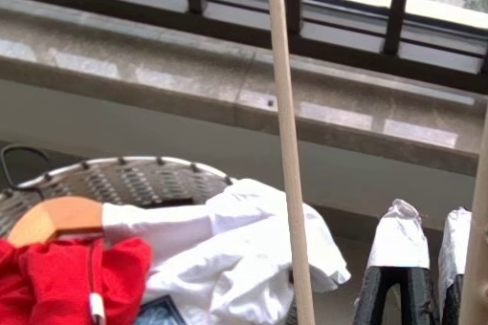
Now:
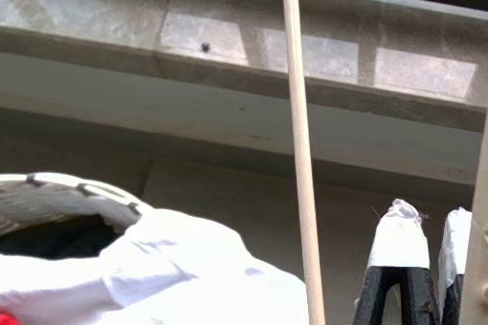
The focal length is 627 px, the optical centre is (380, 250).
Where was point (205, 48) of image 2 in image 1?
[270, 103]
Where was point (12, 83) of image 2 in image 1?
[113, 135]
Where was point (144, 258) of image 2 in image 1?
[237, 204]
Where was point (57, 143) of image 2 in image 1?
hidden
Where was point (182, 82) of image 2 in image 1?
[248, 130]
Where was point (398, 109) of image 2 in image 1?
[403, 153]
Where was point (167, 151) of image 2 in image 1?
hidden
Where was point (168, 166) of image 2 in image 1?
hidden
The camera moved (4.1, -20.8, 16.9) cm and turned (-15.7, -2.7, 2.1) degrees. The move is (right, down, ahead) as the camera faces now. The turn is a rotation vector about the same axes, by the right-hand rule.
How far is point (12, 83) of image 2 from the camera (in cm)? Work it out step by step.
Same point in image 1: (113, 135)
Lens distortion: small
Corrected for the turn = (113, 135) rotated by (15.7, 2.7, -2.1) degrees = (117, -42)
Shift in y = -42 − 83 = -125 px
Pixels from centre = -42 − 250 = -292 px
Depth = (focal length × move down − pixels from centre × move ahead) ÷ shift = (627 × (-20.8) − (-292) × 16.9) ÷ (-125) = (-13041.6 − (-4934.8)) ÷ (-125) = -8106.8 ÷ (-125) = 64.9 cm
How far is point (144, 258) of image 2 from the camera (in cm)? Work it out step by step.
Same point in image 1: (237, 204)
Lens distortion: small
Corrected for the turn = (237, 204) rotated by (15.7, 2.7, -2.1) degrees = (256, 30)
Shift in y = 30 − 258 = -228 px
Pixels from centre = 30 − 250 = -220 px
Depth = (focal length × move down − pixels from centre × move ahead) ÷ shift = (627 × (-20.8) − (-220) × 16.9) ÷ (-228) = (-13041.6 − (-3718)) ÷ (-228) = -9323.6 ÷ (-228) = 40.9 cm
